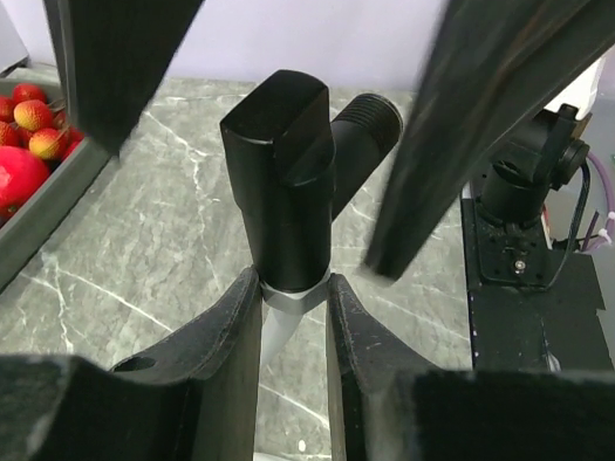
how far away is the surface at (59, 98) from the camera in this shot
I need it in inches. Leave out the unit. 23.6
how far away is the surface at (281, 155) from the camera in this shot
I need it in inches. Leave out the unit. 3.6
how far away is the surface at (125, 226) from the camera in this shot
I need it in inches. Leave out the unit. 20.2
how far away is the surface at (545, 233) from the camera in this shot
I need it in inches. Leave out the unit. 18.6
